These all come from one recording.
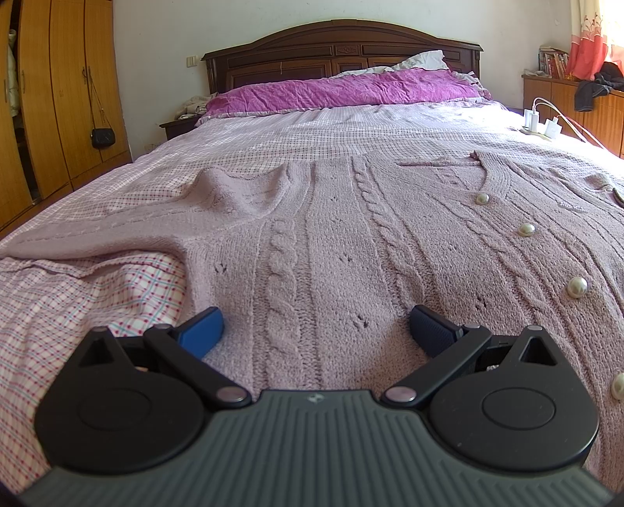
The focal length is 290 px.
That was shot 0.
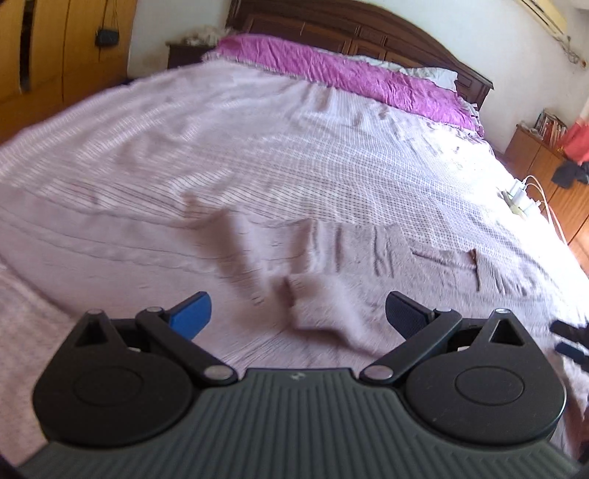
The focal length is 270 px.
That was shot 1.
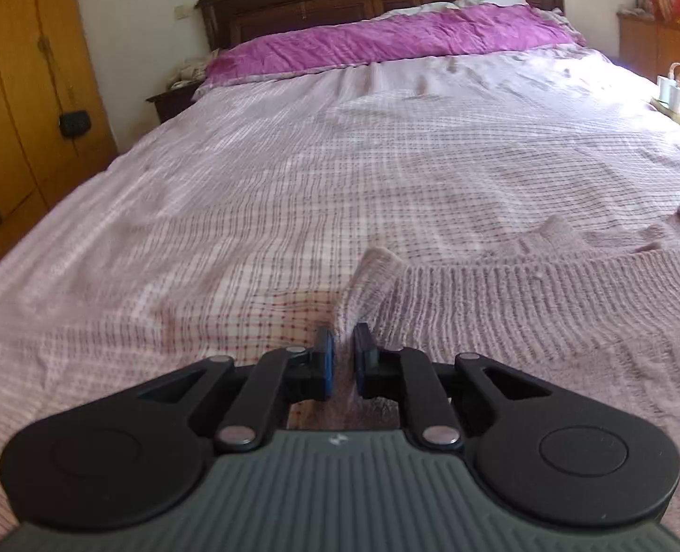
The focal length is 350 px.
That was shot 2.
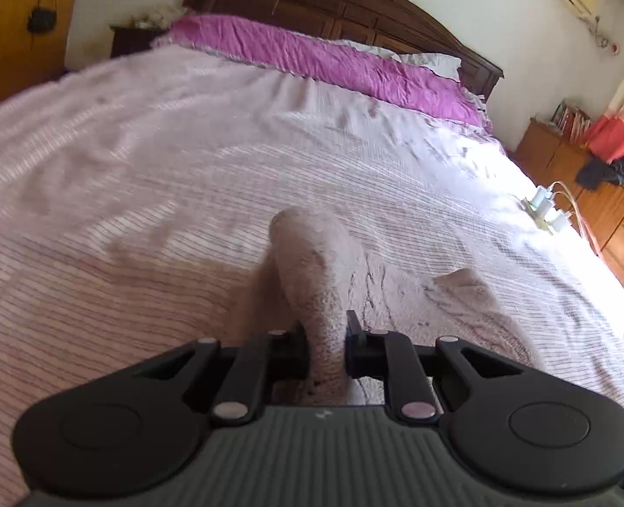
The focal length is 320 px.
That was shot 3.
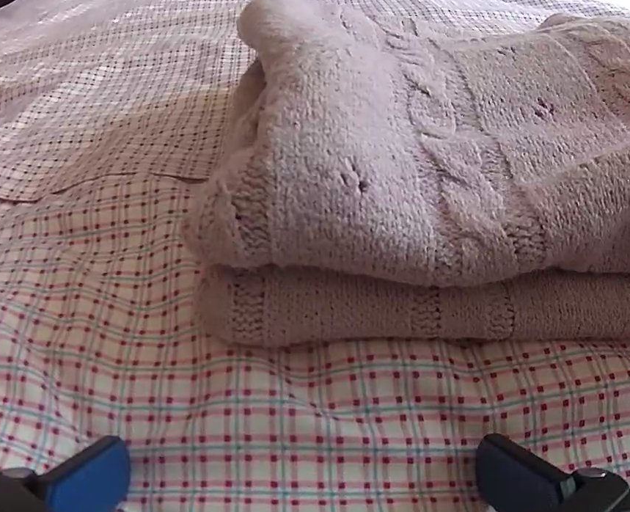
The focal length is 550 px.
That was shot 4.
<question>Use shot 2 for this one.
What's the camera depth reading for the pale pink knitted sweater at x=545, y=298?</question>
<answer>around 148mm</answer>
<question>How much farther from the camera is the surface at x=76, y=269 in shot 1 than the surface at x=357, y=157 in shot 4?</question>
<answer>38mm</answer>
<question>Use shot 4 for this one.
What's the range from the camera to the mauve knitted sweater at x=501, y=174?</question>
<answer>around 153mm</answer>
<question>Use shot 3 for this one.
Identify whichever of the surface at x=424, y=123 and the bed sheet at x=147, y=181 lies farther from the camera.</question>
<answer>the surface at x=424, y=123</answer>
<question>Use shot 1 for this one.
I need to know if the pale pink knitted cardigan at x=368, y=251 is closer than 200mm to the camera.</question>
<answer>no</answer>
